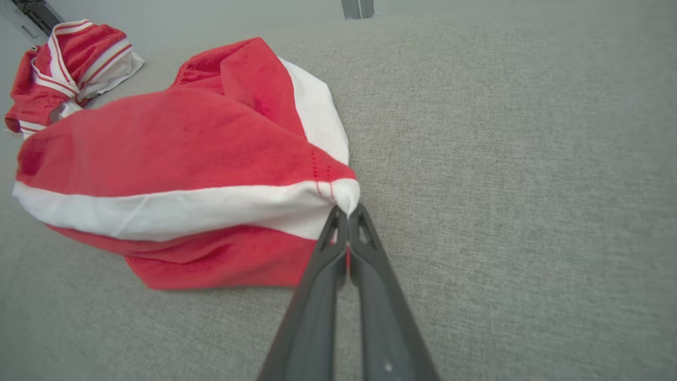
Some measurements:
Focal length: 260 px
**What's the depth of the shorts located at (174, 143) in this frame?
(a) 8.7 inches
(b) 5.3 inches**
(b)

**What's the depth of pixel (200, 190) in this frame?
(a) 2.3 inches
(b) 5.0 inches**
(b)

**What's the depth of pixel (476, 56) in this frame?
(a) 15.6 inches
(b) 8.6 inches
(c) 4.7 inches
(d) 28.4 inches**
(b)

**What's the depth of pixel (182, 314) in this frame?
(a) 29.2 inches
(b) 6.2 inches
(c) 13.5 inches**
(b)

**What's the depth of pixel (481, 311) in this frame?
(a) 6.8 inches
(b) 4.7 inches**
(b)

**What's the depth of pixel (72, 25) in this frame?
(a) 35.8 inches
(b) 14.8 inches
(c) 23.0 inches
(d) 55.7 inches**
(b)

